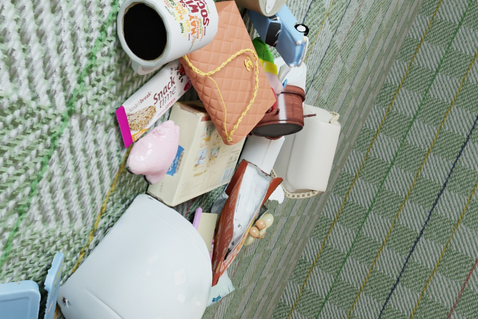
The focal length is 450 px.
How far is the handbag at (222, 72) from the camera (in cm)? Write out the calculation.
Edges: (215, 4), (264, 115)
Real size: about 17.1 cm
Apparent size = sqrt((264 - 215)^2 + (115 - 4)^2) = 121 px
Depth = focal length * real size / apparent size = 450 * 17.1 / 121 = 63.6 cm
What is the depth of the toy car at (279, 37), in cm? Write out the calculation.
Edges: (248, 10), (301, 63)
Real size: about 11.6 cm
Apparent size = sqrt((301 - 248)^2 + (63 - 10)^2) = 75 px
Depth = focal length * real size / apparent size = 450 * 11.6 / 75 = 69.6 cm
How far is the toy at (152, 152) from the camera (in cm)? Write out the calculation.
Edges: (170, 120), (139, 174)
Real size: about 8.6 cm
Apparent size = sqrt((170 - 139)^2 + (174 - 120)^2) = 62 px
Depth = focal length * real size / apparent size = 450 * 8.6 / 62 = 62.4 cm
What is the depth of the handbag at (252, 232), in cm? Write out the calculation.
Edges: (221, 192), (265, 236)
Real size: about 13.8 cm
Apparent size = sqrt((265 - 221)^2 + (236 - 192)^2) = 62 px
Depth = focal length * real size / apparent size = 450 * 13.8 / 62 = 100.2 cm
